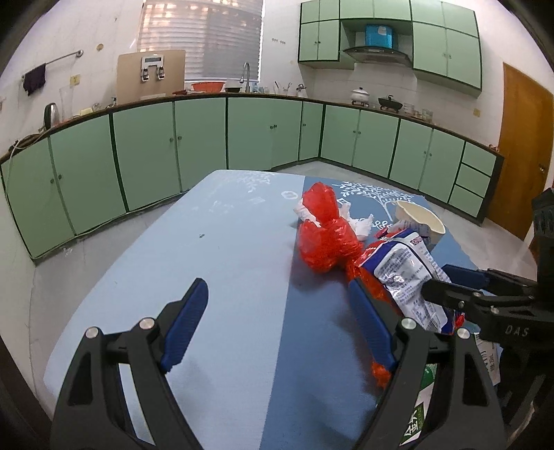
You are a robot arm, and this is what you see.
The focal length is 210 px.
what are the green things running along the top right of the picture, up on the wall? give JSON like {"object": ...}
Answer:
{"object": "wall cabinets"}
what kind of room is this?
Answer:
a kitchen
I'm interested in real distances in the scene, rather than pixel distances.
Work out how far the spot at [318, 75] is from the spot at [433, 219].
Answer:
about 335.2 centimeters
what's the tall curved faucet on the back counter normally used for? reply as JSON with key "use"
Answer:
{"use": "running water into a sink"}
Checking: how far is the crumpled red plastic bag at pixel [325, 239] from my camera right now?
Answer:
about 21.9 centimeters
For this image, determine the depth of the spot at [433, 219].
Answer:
about 20.9 centimeters
